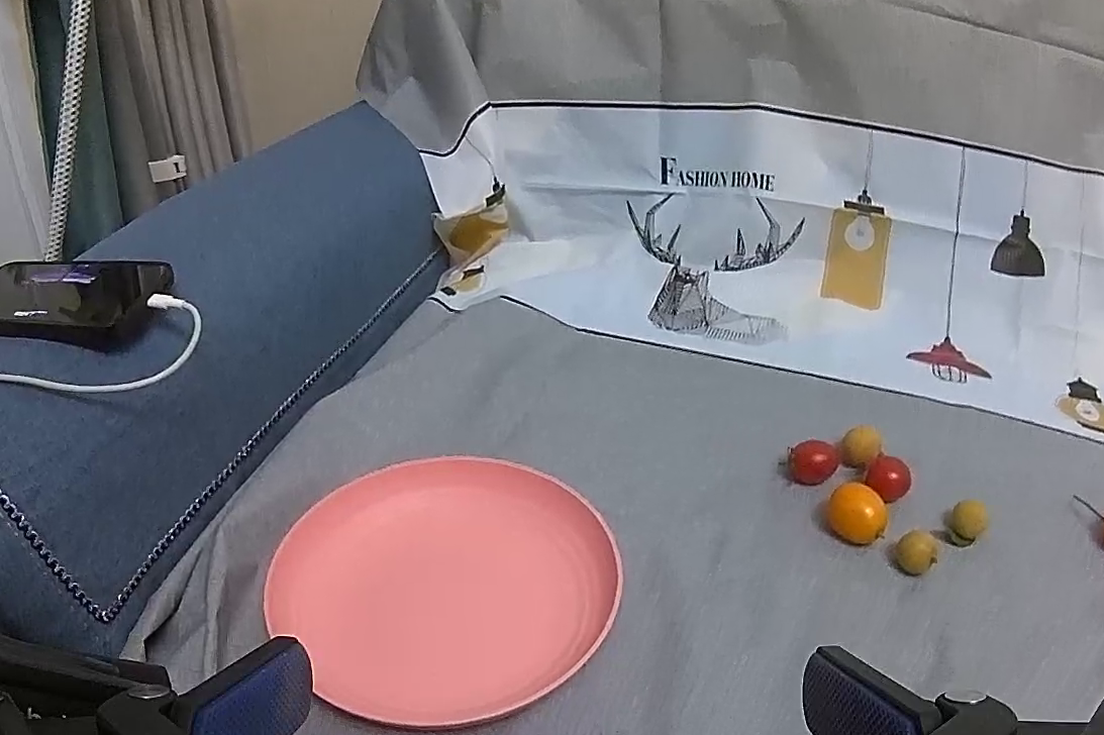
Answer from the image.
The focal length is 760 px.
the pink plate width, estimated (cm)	19.8
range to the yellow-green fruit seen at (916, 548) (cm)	42.4
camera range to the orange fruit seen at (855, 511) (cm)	44.6
